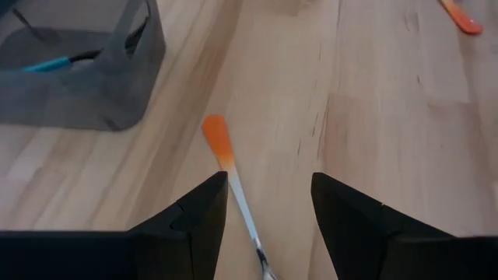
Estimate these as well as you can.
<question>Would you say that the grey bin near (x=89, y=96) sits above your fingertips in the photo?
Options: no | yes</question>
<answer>yes</answer>
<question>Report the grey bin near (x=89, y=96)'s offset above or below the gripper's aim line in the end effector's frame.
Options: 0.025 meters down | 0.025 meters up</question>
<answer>0.025 meters up</answer>
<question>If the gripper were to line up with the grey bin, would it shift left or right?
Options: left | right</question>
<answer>left</answer>
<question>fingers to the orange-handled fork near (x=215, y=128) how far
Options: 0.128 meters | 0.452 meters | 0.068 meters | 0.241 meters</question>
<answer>0.128 meters</answer>
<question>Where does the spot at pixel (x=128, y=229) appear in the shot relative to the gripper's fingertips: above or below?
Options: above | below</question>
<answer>below</answer>
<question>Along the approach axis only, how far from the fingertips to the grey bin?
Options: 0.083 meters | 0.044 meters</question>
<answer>0.083 meters</answer>
